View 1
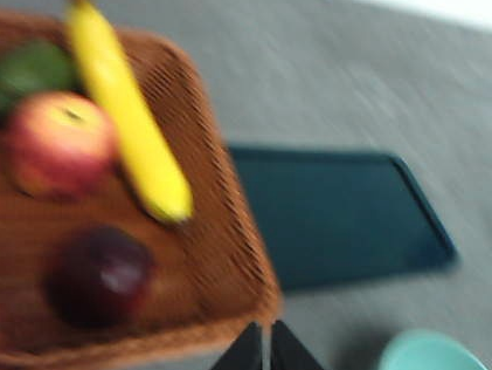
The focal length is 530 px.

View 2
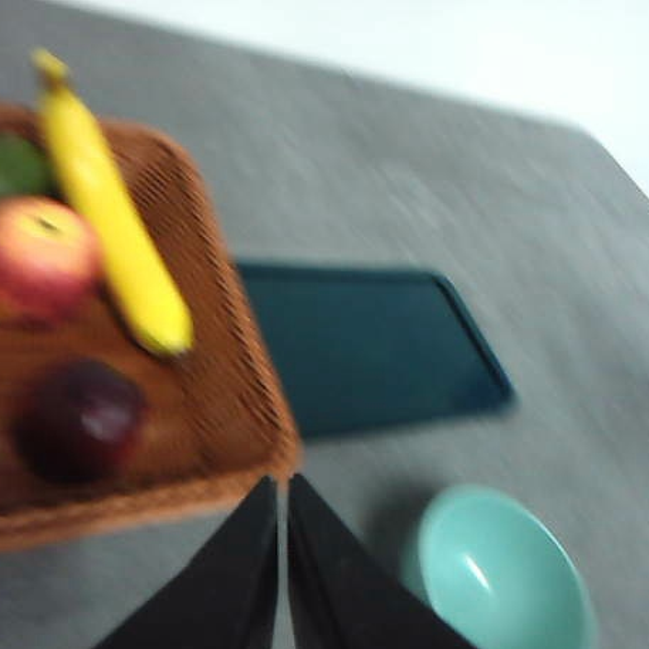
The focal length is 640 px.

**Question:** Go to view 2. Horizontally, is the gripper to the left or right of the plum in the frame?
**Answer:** Right

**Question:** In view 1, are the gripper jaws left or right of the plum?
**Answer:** Right

